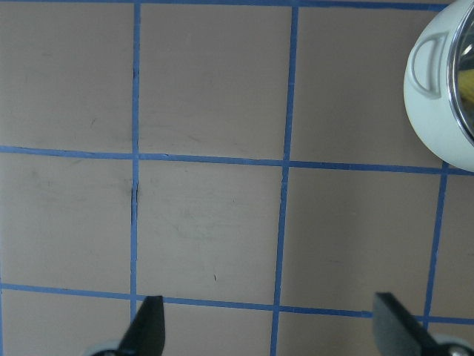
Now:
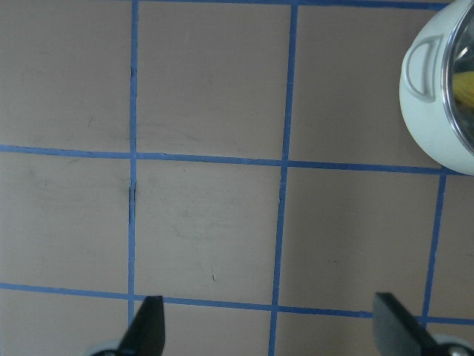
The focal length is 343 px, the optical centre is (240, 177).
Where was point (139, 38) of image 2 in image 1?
[141, 40]
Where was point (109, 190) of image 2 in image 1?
[111, 191]
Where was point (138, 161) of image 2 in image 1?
[140, 161]
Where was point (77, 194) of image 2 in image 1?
[79, 195]
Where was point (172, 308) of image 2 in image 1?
[173, 308]
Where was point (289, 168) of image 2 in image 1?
[290, 168]
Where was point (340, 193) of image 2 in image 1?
[341, 193]
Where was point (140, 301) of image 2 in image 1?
[140, 301]
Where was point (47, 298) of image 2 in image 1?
[50, 298]
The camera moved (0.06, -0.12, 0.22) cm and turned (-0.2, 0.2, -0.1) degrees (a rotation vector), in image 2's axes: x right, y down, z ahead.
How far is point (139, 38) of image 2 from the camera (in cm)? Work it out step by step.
In image 1: (141, 40)
Lens distortion: small
With the camera's turn undone = (141, 40) rotated by (0.2, -0.2, 0.1) degrees = (140, 38)
Disparity in x = 140 − 139 = 1 px, too small to triangulate
Depth by eye ≈ 52.4 cm
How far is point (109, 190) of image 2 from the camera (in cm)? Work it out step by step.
In image 1: (111, 191)
Lens distortion: small
With the camera's turn undone = (111, 191) rotated by (0.2, -0.2, 0.1) degrees = (110, 190)
Disparity in x = 110 − 109 = 1 px, too small to triangulate
Depth by eye ≈ 55.6 cm
